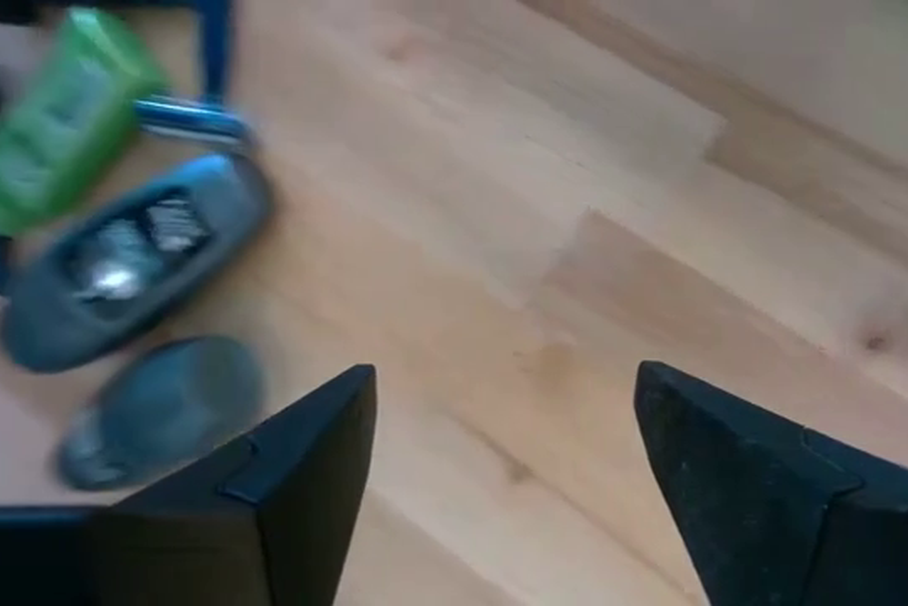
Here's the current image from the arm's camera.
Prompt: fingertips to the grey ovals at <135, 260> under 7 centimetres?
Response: No.

